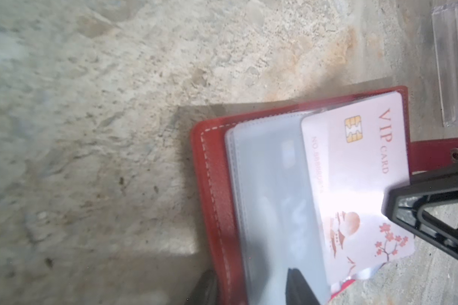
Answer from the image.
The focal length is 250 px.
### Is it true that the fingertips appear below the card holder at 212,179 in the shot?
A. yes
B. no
A

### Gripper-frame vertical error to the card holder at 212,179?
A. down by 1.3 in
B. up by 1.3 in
B

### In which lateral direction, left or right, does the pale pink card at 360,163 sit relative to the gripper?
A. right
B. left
A

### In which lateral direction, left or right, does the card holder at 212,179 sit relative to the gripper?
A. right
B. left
B

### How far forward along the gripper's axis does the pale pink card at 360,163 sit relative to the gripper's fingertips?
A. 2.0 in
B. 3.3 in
A

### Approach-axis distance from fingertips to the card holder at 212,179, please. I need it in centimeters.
1.5 cm

